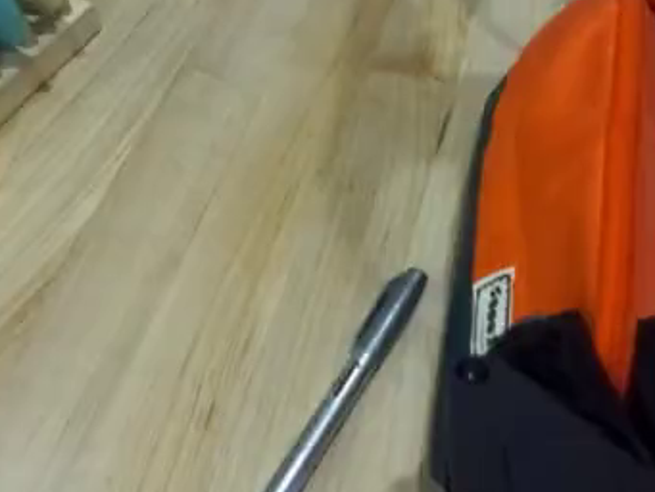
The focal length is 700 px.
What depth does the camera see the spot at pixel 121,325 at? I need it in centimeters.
approx. 29 centimeters
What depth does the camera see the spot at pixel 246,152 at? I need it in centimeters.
approx. 34 centimeters
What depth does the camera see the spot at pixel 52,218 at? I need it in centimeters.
approx. 32 centimeters
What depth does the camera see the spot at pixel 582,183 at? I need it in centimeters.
approx. 21 centimeters
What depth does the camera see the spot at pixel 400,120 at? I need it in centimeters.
approx. 35 centimeters
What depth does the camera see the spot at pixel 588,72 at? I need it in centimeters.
approx. 24 centimeters
